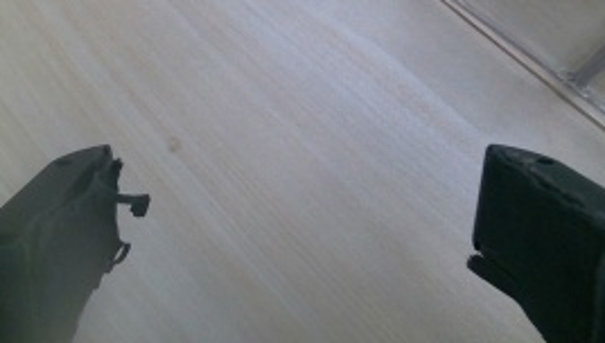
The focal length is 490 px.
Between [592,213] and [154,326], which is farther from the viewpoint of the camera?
[154,326]

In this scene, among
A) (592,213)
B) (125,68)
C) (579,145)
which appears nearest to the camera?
(592,213)

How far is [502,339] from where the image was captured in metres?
0.164

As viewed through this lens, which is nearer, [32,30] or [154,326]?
[154,326]

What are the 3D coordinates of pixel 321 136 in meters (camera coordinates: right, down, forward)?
(0.007, -0.013, 0.181)

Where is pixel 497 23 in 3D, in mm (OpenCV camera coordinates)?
(68, -52, 178)

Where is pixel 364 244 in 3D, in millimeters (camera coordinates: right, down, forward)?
(21, 25, 174)

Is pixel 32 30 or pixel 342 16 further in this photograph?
pixel 32 30

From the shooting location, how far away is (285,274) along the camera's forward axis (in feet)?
0.577

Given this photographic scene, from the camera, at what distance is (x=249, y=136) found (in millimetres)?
185

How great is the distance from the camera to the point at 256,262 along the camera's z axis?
17.8 cm

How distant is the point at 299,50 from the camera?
0.187 metres

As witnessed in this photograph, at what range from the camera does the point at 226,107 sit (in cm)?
18.8

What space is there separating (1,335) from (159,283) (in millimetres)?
120

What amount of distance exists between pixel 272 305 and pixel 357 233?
0.039 m

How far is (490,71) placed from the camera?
0.176 metres

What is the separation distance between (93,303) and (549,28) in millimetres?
193

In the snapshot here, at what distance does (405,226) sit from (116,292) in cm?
11.0

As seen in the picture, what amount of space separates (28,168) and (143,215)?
0.058 metres

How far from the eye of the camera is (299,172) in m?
0.180

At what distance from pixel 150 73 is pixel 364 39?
0.284 feet

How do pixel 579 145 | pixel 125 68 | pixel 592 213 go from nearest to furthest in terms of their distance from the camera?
pixel 592 213 < pixel 579 145 < pixel 125 68

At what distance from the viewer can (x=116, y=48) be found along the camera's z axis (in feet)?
0.651
